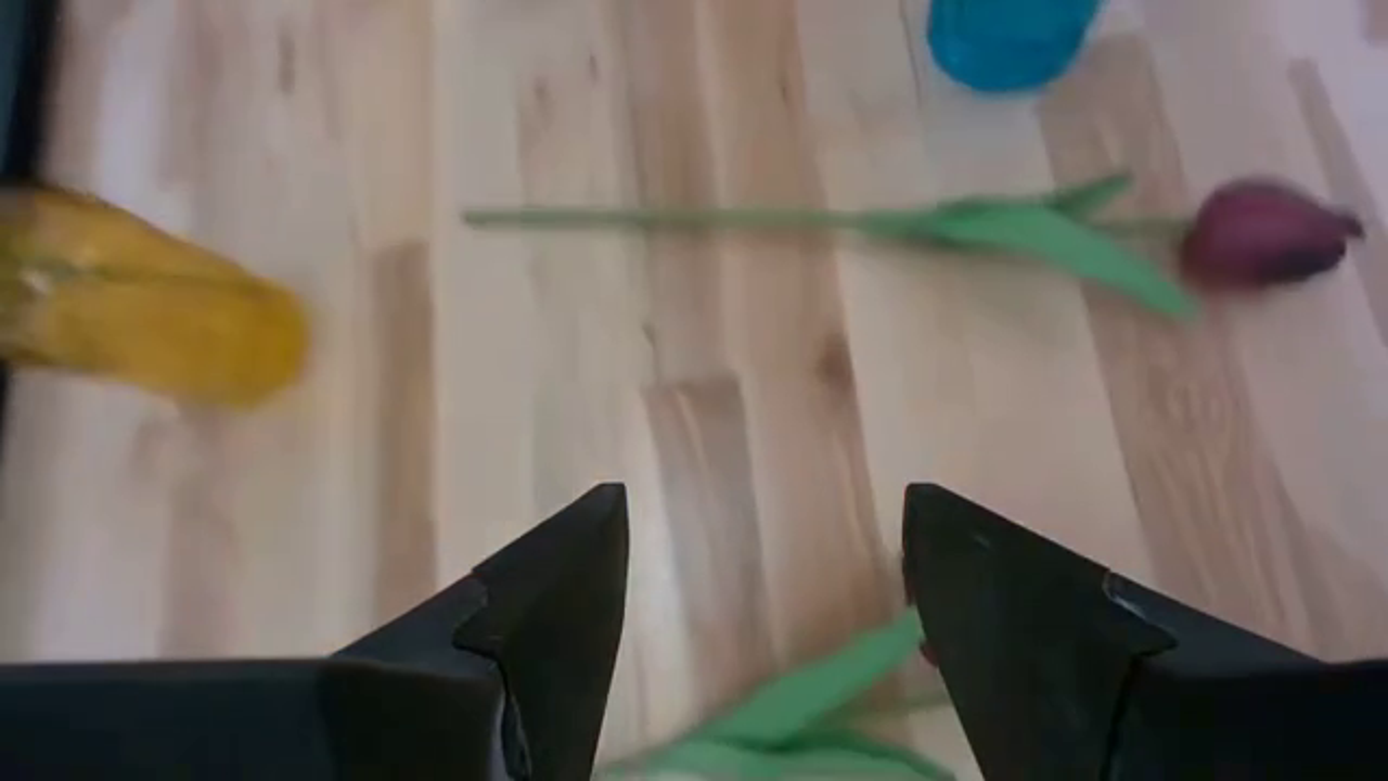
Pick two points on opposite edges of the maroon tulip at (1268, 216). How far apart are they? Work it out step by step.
Physical size ~ 3.7 cm
Edges: (1264, 176), (1276, 284)
Apparent size = sqrt((1276 - 1264)**2 + (284 - 176)**2) = 109 px
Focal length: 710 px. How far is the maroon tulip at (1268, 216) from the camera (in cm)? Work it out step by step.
Depth = focal length * physical size / apparent size = 710 * 3.7 / 109 = 24.1 cm
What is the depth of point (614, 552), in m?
0.093
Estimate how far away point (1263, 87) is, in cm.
26.4
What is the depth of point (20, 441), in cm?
33.0
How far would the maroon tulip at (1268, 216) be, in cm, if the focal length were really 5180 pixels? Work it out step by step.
Depth = focal length * physical size / apparent size = 5180 * 3.7 / 109 = 175.8 cm
